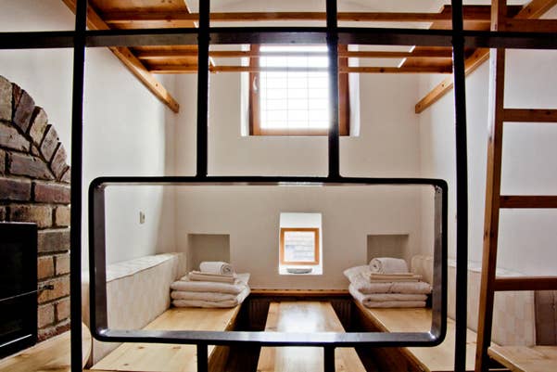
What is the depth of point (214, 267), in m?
3.21
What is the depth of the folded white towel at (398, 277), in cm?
298.6
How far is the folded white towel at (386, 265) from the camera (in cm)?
320.7
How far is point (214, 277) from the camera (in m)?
3.00
